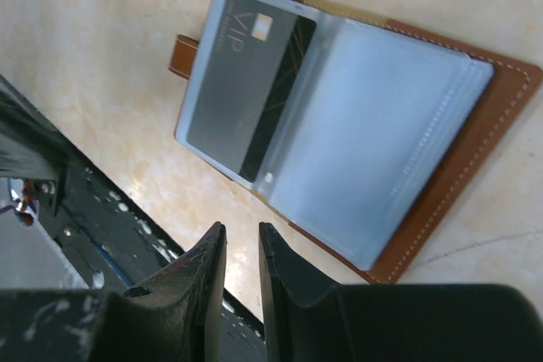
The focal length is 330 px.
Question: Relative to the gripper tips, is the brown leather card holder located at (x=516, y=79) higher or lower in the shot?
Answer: higher

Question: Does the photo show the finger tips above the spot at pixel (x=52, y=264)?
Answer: yes

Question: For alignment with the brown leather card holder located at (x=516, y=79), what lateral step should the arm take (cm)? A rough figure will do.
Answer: right by 10

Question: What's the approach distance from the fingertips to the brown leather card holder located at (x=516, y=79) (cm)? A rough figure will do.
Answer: 2

